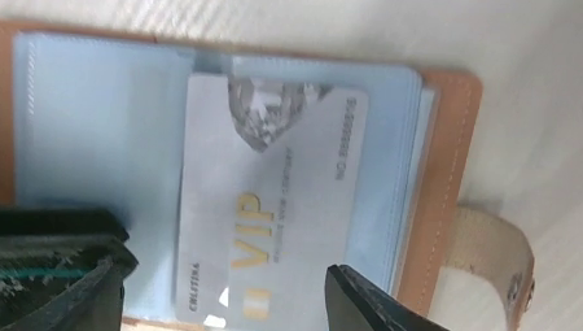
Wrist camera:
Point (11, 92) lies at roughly 7.3 inches from the camera.
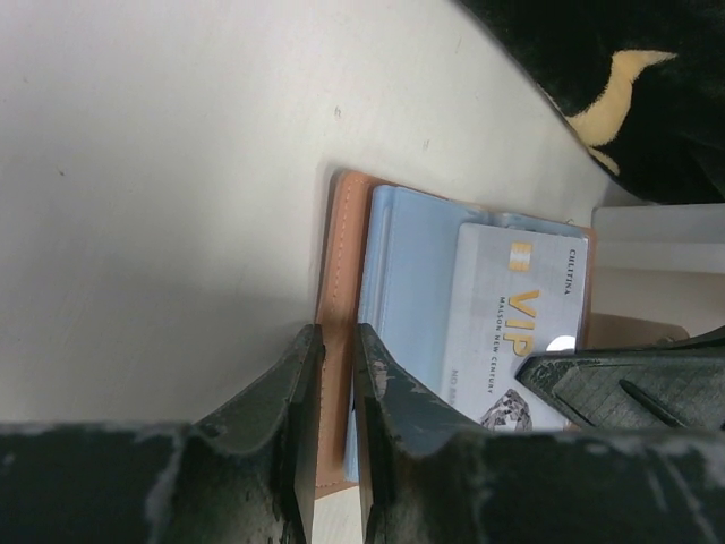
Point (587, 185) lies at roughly 11.0 inches from the camera.
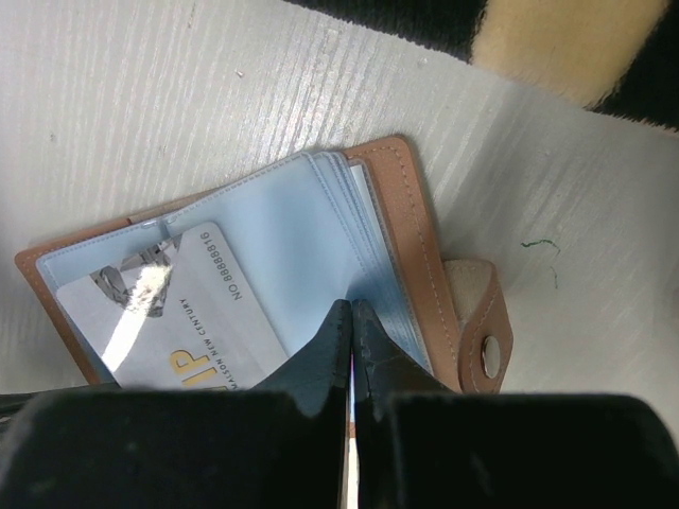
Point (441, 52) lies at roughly 4.7 inches from the camera.
